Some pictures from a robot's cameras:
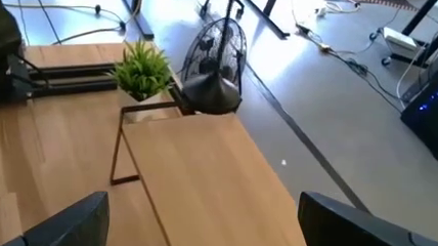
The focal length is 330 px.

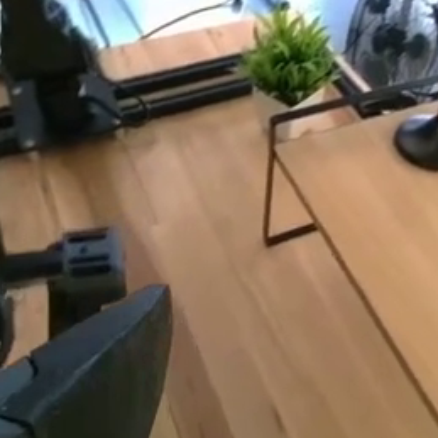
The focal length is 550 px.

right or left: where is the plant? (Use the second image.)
Right
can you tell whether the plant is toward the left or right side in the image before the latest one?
Left
